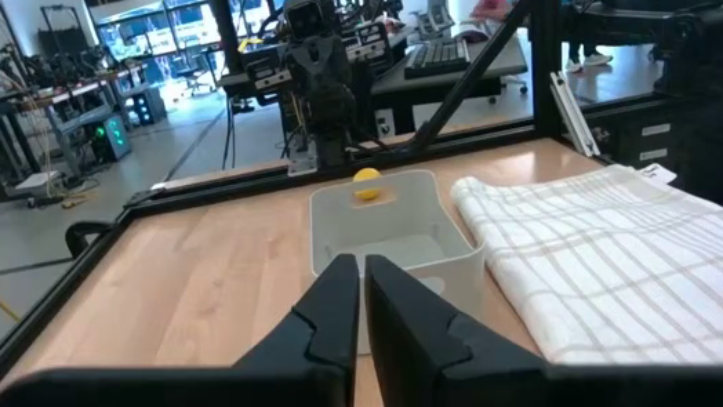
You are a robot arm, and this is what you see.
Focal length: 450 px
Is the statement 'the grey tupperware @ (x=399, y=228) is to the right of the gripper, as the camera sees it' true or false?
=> True.
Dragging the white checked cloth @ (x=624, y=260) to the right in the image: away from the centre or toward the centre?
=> Away from the centre.
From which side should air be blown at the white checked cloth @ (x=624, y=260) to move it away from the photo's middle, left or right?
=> Left.
